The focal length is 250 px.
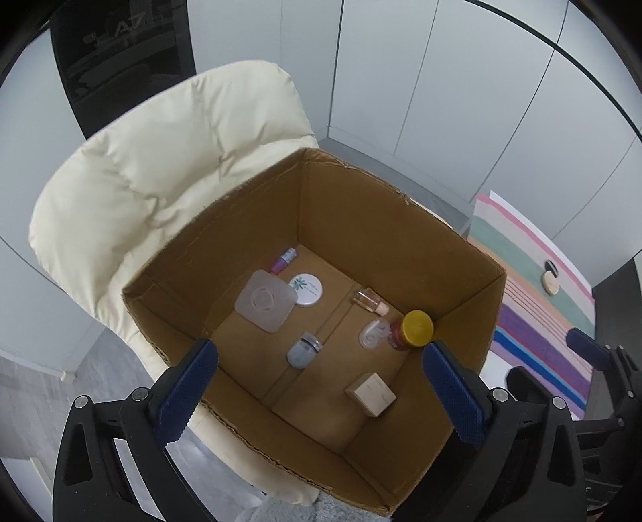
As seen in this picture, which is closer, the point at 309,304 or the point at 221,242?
the point at 221,242

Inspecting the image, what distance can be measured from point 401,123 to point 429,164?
0.805ft

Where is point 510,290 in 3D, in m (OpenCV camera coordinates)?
(0.407, 0.040, 0.408)

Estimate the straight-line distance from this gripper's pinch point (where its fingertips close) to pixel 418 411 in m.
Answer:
0.185

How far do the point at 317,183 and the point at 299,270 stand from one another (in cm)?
17.0

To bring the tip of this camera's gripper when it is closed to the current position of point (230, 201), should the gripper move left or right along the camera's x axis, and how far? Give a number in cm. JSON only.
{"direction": "left", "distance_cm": 9.4}

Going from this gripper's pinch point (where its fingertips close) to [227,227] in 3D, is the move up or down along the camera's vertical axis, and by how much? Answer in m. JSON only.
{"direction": "up", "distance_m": 0.085}

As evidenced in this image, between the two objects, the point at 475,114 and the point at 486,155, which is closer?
the point at 475,114

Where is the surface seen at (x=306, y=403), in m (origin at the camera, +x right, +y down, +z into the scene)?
(-0.018, 0.196, 0.331)

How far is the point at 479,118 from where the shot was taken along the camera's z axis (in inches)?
28.04

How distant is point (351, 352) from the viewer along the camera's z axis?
37.5cm

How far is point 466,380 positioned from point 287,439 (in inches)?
8.30

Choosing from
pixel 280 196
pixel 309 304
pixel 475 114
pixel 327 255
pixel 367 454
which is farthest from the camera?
pixel 475 114

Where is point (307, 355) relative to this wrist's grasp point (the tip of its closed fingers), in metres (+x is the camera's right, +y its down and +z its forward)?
(-0.017, 0.090, 0.224)

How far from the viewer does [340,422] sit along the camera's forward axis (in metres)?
0.322

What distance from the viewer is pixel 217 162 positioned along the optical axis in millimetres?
368

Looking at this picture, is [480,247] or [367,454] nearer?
[367,454]

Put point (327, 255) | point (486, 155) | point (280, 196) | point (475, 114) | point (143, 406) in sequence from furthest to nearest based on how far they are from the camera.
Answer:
point (486, 155)
point (475, 114)
point (327, 255)
point (280, 196)
point (143, 406)

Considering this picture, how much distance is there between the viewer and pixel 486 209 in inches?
20.29

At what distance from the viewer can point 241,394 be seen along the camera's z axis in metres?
0.279

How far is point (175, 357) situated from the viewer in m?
0.172

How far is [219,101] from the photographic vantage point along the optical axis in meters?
0.303

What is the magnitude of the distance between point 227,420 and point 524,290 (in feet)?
1.946

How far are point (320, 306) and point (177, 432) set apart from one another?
0.350 metres

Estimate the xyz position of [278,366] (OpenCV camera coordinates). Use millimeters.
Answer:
(-62, 144, 355)

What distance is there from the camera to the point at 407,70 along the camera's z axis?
0.746 meters

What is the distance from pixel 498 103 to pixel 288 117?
886 millimetres
